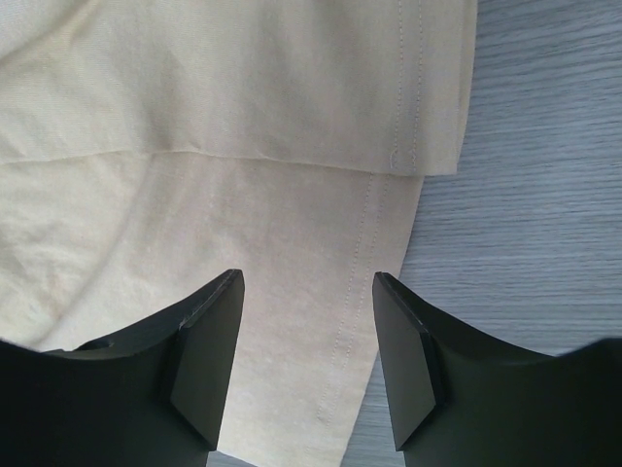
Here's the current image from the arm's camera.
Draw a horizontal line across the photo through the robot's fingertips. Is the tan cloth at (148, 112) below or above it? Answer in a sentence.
In the photo, the tan cloth at (148, 112) is above the robot's fingertips.
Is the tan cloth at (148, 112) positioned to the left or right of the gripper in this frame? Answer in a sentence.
To line up with the tan cloth at (148, 112), the gripper must shift left.
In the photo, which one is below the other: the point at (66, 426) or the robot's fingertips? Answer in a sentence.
In the photo, the point at (66, 426) is below the robot's fingertips.
